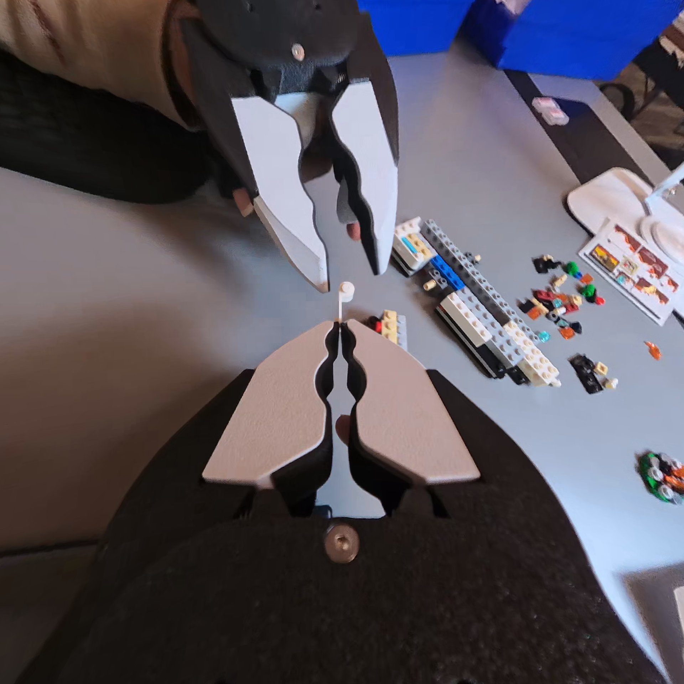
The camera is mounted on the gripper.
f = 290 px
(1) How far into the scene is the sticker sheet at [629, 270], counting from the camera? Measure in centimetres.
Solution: Roughly 28.7 cm.
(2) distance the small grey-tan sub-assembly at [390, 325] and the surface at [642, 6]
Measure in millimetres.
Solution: It comes to 621 mm.
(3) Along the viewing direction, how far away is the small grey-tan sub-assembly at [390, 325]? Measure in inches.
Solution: It's 7.1 in away.
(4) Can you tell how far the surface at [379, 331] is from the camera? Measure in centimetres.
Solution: It's 18.2 cm away.
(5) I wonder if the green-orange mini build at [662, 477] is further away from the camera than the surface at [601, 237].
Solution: No
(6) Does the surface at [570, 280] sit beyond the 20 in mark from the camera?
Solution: No
